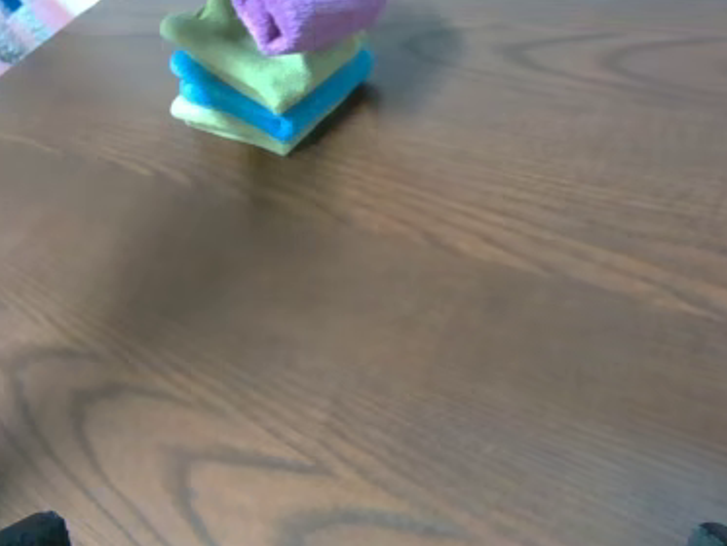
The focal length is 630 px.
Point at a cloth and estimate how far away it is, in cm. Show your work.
Position in the image: (275, 78)
Opposite edges: (162, 21), (328, 77)
Span in pixels = √((328 − 162)² + (77 − 21)²) = 175 px
Actual span ≈ 15.5 cm
Depth = focal length × actual span ÷ span in pixels = 630 × 15.5 ÷ 175 = 55.8 cm
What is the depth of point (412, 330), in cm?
41.9
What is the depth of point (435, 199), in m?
0.489
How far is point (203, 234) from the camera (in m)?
0.537
